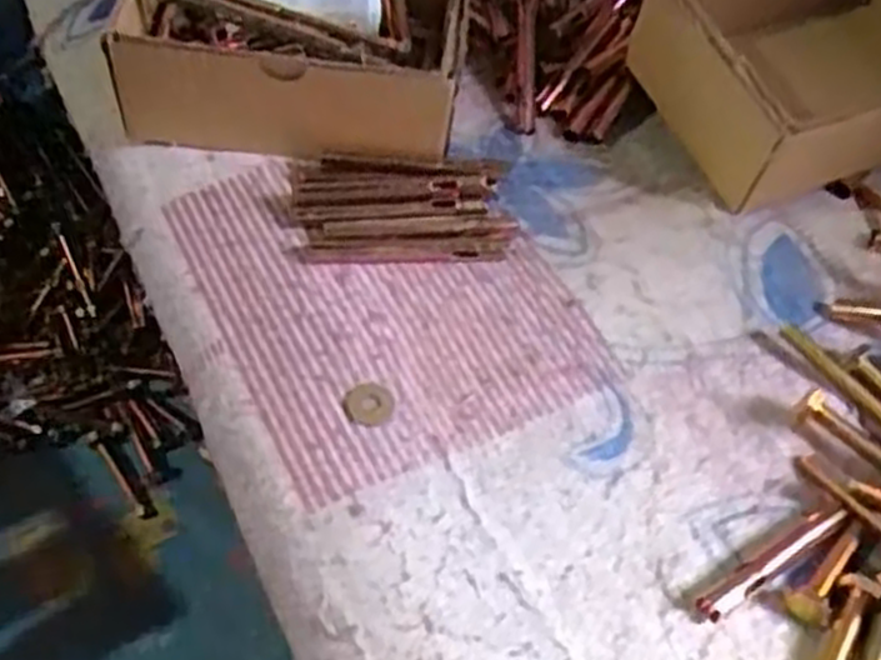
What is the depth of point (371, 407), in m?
0.432
